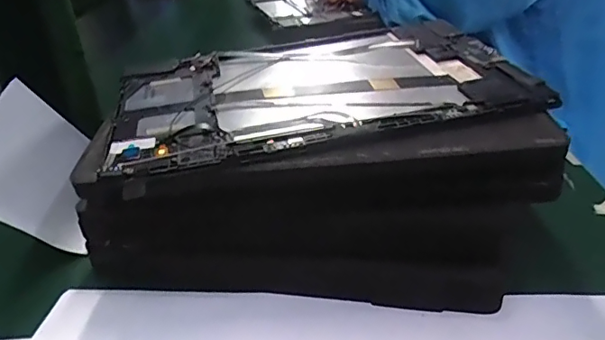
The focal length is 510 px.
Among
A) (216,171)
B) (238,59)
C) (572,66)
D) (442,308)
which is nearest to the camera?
(216,171)

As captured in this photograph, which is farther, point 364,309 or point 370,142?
point 364,309

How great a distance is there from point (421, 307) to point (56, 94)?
25.3cm

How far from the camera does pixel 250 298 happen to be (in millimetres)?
290

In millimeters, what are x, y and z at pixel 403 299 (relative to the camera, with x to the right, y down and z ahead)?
(54, 70, 274)

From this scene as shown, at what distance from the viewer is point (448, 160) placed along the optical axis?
245mm

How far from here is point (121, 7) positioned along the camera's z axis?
6.518 feet

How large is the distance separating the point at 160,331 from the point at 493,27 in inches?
25.20

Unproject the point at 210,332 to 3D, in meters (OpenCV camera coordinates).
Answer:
(-0.049, 0.086, 0.269)

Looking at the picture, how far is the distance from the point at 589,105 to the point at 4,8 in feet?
2.714

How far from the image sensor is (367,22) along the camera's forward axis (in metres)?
0.715

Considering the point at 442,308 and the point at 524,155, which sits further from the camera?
the point at 442,308

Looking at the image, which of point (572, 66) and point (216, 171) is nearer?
point (216, 171)

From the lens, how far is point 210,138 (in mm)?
258

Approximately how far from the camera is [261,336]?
265 mm

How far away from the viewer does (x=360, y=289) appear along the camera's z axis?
0.910ft

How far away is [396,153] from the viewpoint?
24.6cm

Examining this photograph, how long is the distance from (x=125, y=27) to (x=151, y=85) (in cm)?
178.9

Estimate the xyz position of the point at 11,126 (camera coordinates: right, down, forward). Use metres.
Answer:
(-0.165, -0.025, 0.286)

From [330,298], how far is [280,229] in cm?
5.3

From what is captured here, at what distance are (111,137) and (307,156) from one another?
0.108m

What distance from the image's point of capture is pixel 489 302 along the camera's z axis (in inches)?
10.58

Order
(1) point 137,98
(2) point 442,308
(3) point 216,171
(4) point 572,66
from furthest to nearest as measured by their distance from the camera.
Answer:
(4) point 572,66 → (1) point 137,98 → (2) point 442,308 → (3) point 216,171
